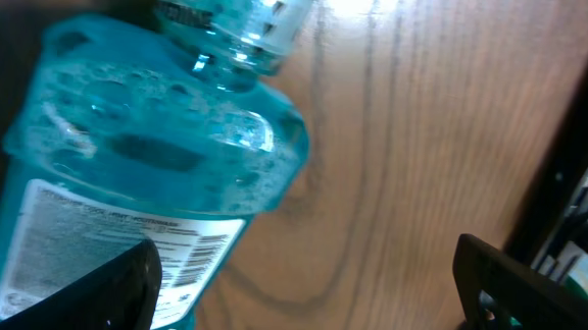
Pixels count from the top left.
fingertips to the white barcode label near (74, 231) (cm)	6.1
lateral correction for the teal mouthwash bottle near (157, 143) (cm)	left 3.3
